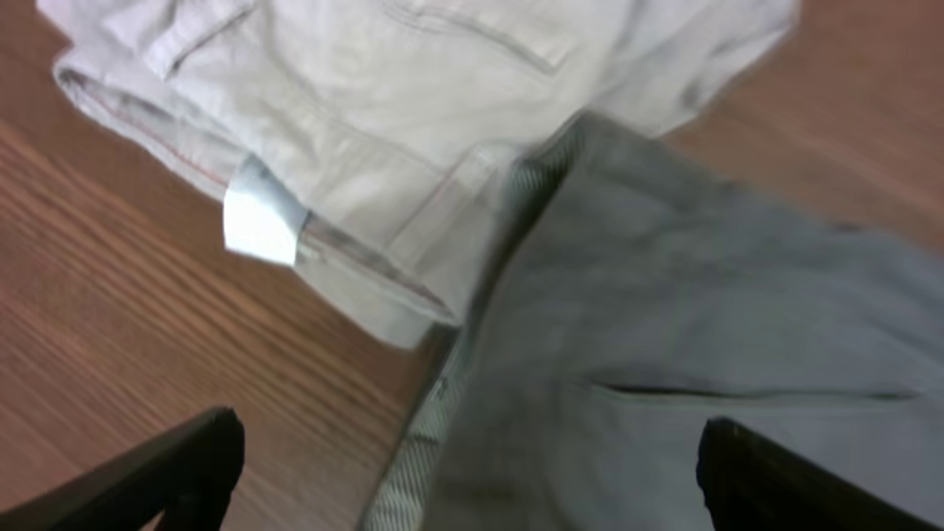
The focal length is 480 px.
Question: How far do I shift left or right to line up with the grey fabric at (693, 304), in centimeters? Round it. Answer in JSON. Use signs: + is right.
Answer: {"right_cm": 11}

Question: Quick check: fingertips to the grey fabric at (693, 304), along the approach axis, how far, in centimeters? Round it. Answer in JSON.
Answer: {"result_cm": 13}

